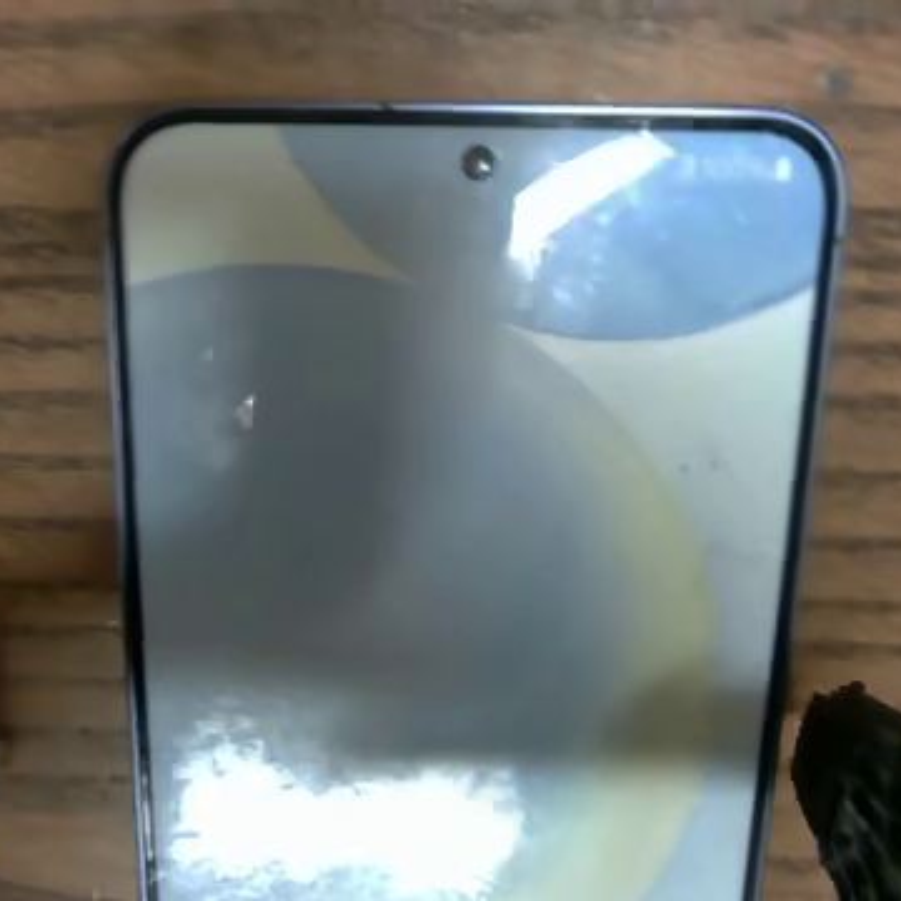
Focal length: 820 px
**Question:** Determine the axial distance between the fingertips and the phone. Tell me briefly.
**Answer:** Approximately 7mm.

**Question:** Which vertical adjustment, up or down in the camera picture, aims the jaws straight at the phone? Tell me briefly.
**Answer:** That's a move up.

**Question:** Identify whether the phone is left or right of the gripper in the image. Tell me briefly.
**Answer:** It's right for the phone.

